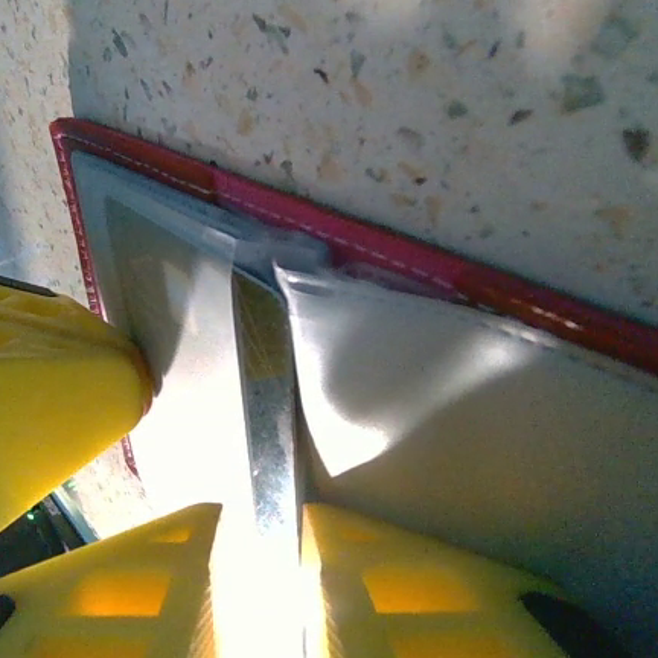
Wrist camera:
For the holder at [558, 313] to come late in a sideways sweep across the picture, which side should the sweep start on, left or right?
Answer:
Left
To push the holder at [558, 313] off the farther of the photo's left and right edges, which side of it do I poke, left or right?
Answer:
Right
